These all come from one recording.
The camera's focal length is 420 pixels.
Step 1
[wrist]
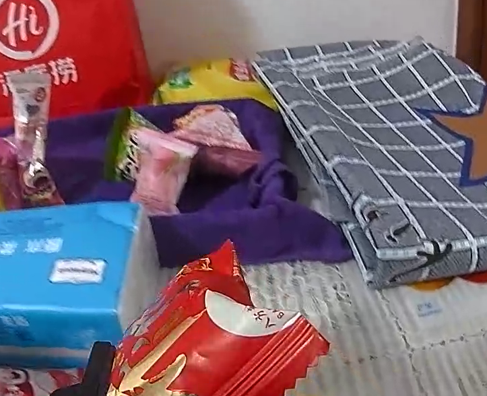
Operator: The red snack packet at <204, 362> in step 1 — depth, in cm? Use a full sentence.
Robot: In camera coordinates, the red snack packet at <204, 362> in step 1 has a depth of 7.9 cm.
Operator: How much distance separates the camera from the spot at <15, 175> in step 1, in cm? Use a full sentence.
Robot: The distance between the camera and the spot at <15, 175> in step 1 comes out to 31.6 cm.
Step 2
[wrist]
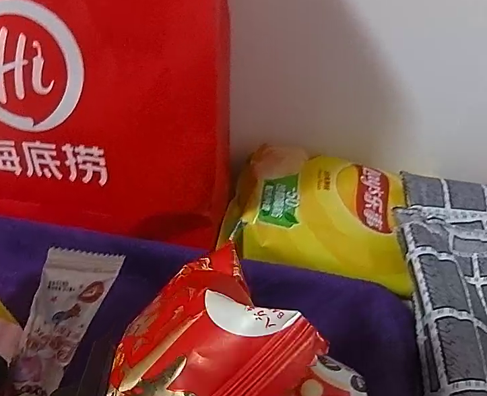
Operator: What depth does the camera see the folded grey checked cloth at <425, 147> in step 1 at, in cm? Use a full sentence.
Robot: The camera depth at the folded grey checked cloth at <425, 147> in step 1 is 35.4 cm.
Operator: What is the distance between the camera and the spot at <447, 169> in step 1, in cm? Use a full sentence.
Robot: By my estimate, the spot at <447, 169> in step 1 is 32.6 cm from the camera.
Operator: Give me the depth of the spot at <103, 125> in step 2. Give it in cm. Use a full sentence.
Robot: In camera coordinates, the spot at <103, 125> in step 2 has a depth of 21.7 cm.
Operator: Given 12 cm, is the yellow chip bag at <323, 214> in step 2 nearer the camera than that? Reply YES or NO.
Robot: NO
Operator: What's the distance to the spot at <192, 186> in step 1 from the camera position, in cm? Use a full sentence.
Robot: Seen from the camera, the spot at <192, 186> in step 1 lies at a depth of 33.7 cm.
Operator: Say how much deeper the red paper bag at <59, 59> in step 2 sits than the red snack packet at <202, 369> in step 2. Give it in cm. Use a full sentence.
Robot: The range offset of the red paper bag at <59, 59> in step 2 beyond the red snack packet at <202, 369> in step 2 is 11.6 cm.
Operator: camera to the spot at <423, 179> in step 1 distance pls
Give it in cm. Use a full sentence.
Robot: By my estimate, the spot at <423, 179> in step 1 is 30.3 cm from the camera.
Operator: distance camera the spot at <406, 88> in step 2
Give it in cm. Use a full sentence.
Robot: By my estimate, the spot at <406, 88> in step 2 is 30.7 cm from the camera.
